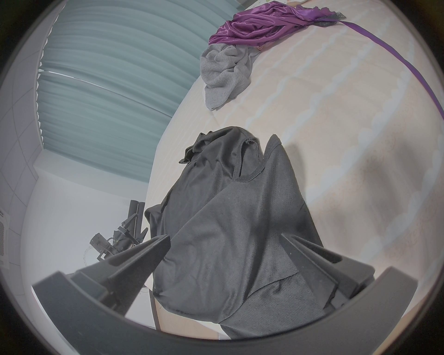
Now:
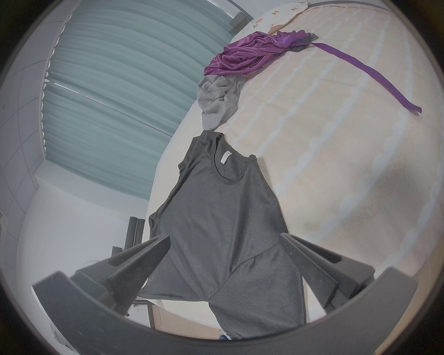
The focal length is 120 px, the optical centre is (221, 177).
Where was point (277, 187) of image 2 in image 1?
[311, 191]
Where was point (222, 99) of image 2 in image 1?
[231, 70]
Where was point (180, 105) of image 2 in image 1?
[180, 84]
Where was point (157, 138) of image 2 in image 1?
[157, 119]
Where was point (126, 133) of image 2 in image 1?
[123, 115]
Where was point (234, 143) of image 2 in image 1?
[246, 123]
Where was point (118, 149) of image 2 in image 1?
[116, 132]
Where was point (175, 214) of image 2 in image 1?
[173, 205]
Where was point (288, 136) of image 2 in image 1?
[327, 121]
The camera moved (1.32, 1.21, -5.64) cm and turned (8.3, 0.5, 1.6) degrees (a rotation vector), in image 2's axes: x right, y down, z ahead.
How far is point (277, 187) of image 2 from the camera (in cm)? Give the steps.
In image 1: (311, 191)
Lens distortion: too large to triangulate
Depth ≈ 15.7 cm
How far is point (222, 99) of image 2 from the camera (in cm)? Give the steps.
In image 1: (231, 70)
Lens distortion: too large to triangulate
Depth ≈ 32.3 cm
